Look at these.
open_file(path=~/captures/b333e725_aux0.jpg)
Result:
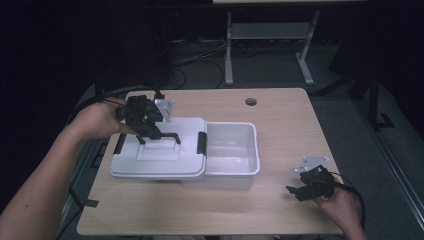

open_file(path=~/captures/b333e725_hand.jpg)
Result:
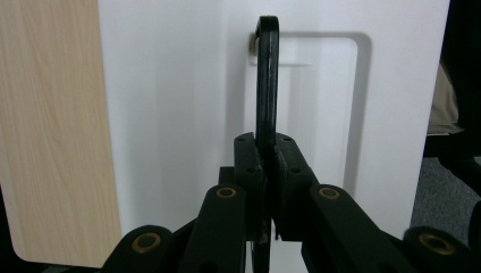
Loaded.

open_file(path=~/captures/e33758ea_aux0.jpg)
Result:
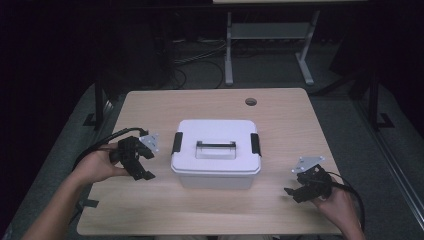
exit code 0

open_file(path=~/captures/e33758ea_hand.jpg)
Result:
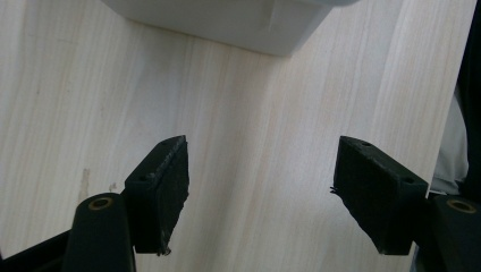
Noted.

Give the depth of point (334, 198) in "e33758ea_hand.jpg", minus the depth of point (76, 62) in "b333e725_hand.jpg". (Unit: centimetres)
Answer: -12.8 cm
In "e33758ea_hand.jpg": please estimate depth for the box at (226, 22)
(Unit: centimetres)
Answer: 16.1 cm
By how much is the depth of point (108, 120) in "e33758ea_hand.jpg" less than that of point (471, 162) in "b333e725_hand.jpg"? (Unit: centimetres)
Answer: 28.9 cm
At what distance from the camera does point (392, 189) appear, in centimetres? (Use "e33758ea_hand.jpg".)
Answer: 7.1 cm
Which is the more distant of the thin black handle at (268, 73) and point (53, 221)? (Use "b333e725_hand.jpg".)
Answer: point (53, 221)
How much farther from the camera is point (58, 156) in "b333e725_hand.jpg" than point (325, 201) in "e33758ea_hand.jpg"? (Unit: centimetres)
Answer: 16.3 cm
